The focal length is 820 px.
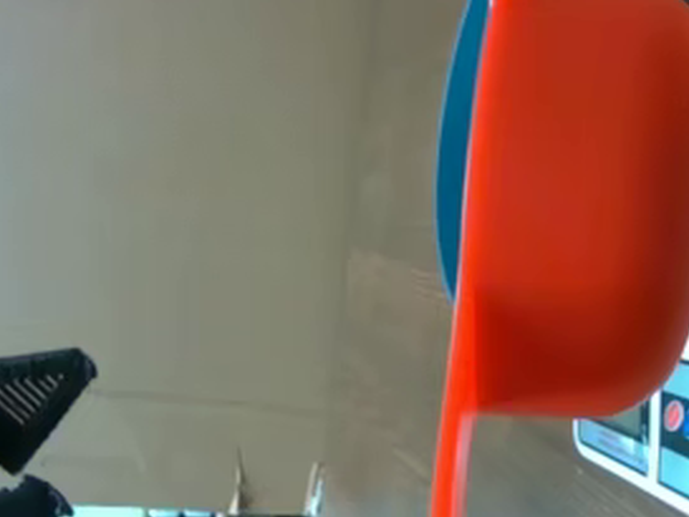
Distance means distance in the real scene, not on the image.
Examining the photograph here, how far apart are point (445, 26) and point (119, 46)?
0.422m

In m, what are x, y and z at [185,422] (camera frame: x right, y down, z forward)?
(-0.205, 0.218, 1.105)

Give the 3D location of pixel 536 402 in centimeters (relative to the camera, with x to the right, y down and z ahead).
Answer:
(2.4, 1.8, 9.8)

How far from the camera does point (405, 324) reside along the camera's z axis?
792 mm

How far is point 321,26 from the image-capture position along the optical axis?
105.5 centimetres

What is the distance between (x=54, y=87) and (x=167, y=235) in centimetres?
20.8

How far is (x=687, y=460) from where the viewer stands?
1.000ft

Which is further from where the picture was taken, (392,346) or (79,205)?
(79,205)

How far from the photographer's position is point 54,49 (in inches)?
39.44

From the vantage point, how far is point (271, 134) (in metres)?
1.065

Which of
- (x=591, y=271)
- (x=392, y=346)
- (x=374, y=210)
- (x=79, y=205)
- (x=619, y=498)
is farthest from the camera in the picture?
(x=79, y=205)

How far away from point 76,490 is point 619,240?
1106mm

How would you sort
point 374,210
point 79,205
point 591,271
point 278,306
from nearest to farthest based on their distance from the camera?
point 591,271 → point 374,210 → point 79,205 → point 278,306

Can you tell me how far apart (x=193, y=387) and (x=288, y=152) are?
32.9cm

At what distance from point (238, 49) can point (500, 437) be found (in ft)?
2.186

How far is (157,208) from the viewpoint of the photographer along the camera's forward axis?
3.458 ft

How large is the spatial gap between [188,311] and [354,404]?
26.2 centimetres

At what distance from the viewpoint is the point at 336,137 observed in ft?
3.565

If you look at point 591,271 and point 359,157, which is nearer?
point 591,271

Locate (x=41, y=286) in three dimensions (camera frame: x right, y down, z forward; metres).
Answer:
(-0.358, 0.036, 1.046)

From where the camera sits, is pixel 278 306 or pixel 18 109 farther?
pixel 278 306

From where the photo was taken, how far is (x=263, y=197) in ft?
3.538

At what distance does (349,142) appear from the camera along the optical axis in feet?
3.582
